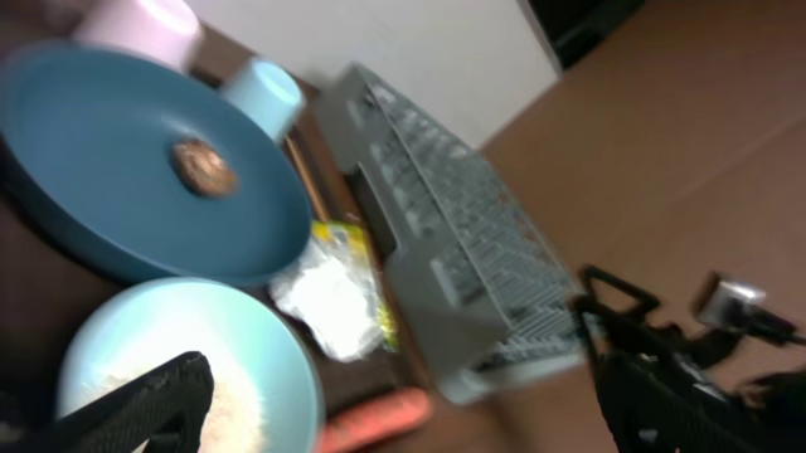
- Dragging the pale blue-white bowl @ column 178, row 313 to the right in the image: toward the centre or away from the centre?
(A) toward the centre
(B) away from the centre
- A
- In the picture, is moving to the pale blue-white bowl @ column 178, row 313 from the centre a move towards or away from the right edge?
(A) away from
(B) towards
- A
